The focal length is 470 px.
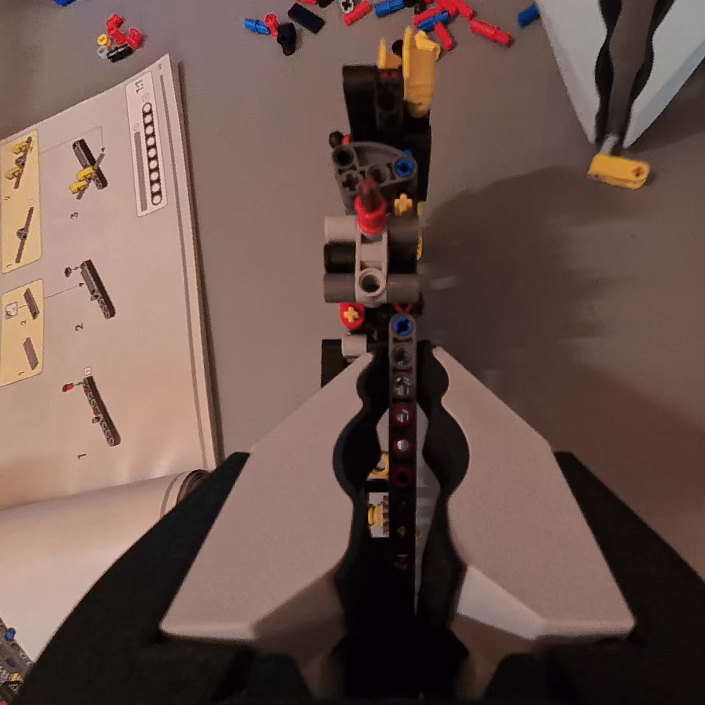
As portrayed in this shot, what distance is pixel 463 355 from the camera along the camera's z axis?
0.208m

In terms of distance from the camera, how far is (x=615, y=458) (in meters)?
0.172

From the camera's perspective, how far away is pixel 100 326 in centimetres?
28.7

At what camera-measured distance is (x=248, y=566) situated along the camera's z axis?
0.233 ft

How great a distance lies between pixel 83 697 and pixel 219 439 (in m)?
0.189

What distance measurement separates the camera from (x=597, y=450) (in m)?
0.175

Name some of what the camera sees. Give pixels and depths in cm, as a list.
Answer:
- open instruction booklet (66,286): 30.6 cm
- yellow connector (619,169): 20.0 cm
- table (541,396): 19.0 cm
- partly built lego model (374,238): 12.4 cm

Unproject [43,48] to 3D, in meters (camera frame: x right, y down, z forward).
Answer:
(-0.209, -0.203, 0.384)

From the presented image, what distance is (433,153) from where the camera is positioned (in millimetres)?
244

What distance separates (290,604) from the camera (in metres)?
0.064

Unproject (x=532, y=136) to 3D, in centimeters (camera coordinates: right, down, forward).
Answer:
(8.6, -9.8, 22.7)

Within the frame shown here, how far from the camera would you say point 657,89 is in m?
0.172
